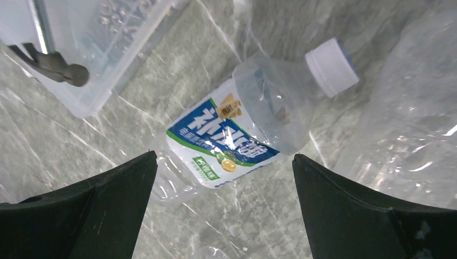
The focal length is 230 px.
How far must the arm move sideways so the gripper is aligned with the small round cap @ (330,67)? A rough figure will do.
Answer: 0.05 m to the right, approximately.
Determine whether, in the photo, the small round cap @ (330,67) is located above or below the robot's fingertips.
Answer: The small round cap @ (330,67) appears above the robot's fingertips in the photo.
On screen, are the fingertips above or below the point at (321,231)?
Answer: In the picture, the fingertips are above the point at (321,231).
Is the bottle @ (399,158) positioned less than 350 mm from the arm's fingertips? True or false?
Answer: true
